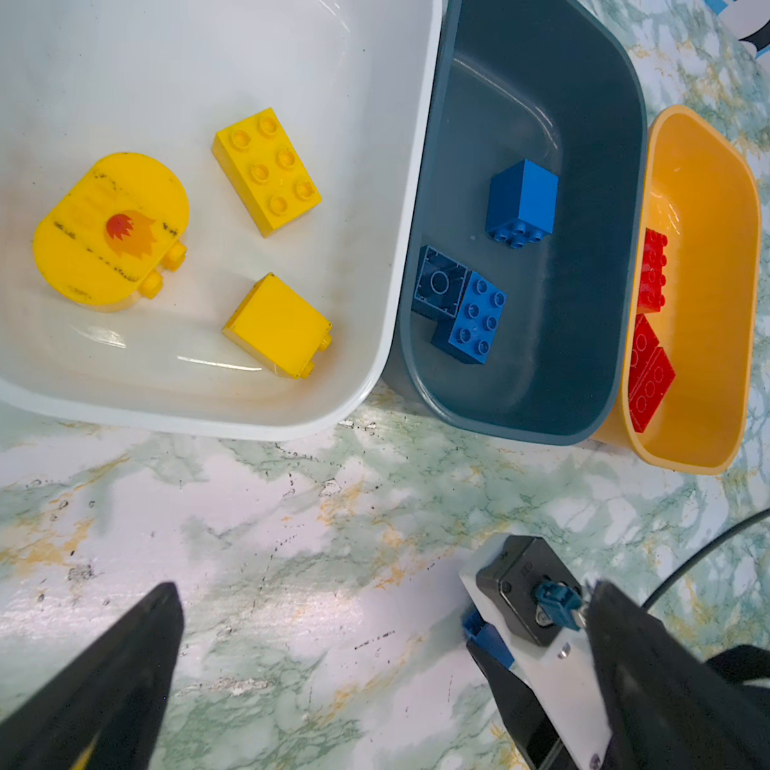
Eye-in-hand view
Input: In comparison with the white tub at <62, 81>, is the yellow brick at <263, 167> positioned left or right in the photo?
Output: Right.
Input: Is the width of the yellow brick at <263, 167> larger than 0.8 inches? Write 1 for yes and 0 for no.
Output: 1
